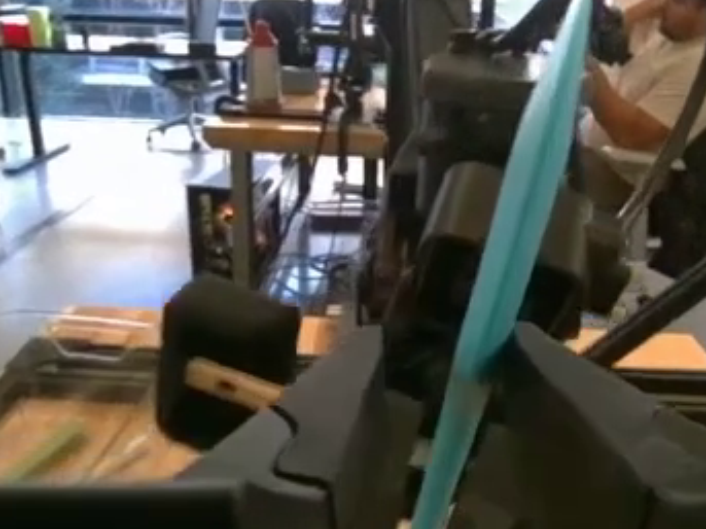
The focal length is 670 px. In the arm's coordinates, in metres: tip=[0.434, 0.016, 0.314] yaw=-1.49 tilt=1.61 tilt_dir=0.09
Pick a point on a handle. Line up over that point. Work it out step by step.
Handle: at (515, 213)
Where the gripper would land: (440, 413)
Gap right in the image ≈ 0.008 m
Gap up in the image ≈ -0.008 m, after correcting for the viewing angle (in raw pixels, the point is above the landing spot)
Image right, in the arm's axes = (cos(yaw), sin(yaw)) = (cos(-1.49), sin(-1.49)) = (0.081, -0.997)
Image up, in the arm's axes = (-sin(yaw), cos(yaw)) = (0.997, 0.081)
Move = gap right * image right + gap up * image up = 0.008 * (0.081, -0.997) + (-0.008) * (0.997, 0.081) = (-0.007, -0.009) m
New position = tip + move = (0.434, 0.016) + (-0.007, -0.009) = (0.427, 0.007) m
Length of the move = sqrt((-0.007)^2 + (-0.009)^2) = 0.011 m
Lined up before the move (within 0.02 m)? 0.011 < 0.02, so yes
